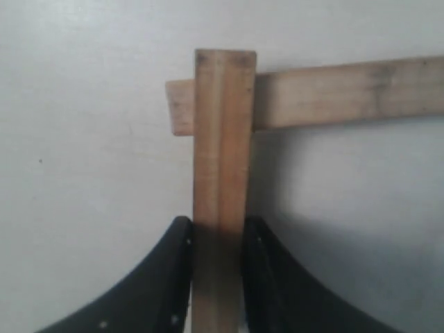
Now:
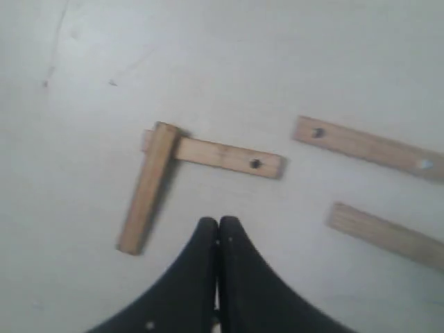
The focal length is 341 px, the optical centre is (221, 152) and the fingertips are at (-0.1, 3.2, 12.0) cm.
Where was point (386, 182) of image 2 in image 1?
out of view
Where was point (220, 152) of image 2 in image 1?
[371, 82]
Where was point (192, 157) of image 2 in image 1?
[303, 116]
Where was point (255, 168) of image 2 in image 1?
out of view
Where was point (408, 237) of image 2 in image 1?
out of view
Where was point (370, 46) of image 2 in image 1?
out of view
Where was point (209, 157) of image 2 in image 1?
[343, 102]
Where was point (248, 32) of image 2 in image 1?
out of view
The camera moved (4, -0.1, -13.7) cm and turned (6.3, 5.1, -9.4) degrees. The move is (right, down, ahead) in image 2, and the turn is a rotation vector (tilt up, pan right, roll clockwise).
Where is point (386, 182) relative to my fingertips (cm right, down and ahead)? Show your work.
Same point in image 1: out of view, so can't triangulate
Estimated depth: about 24.2 cm
Right of the camera = (x - centre x) * depth / focal length = (386 - 221) * 24.2 / 341 = 11.7 cm
Down from the camera = (y - centre y) * depth / focal length = (182 - 152) * 24.2 / 341 = 2.1 cm
Offset = (right, down, depth) - fingertips = (11.7, 2.1, 24.2) - (-0.1, 3.2, 12.0) = (11.8, -1.1, 12.2) cm
Between the fingers? no
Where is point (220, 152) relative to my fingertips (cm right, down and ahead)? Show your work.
Same point in image 1: (371, 82)
Lens distortion: small
Without the rotation = (371, 82) rotated by (-6.3, -5.1, 9.4) degrees = (340, 144)
Parallax in x = 340 - 220 = 120 px
Pixels from centre = 340 - 221 = 119 px
Depth = (focal length * move right - pixels from centre * move ahead) / parallax = (341 * 4 - 119 * (-13.7)) / 120 = (1364 - (-1630.3)) / 120 = 2994.3 / 120 = 25.0 cm
Right of the camera = (x - centre x) * depth / focal length = (220 - 221) * 25.0 / 341 = -0.1 cm
Down from the camera = (y - centre y) * depth / focal length = (152 - 152) * 25.0 / 341 = 0.0 cm
Offset = (right, down, depth) - fingertips = (-0.1, 0.0, 25.0) - (-0.1, 3.2, 12.0) = (0.0, -3.2, 13.0) cm
Between the fingers? no
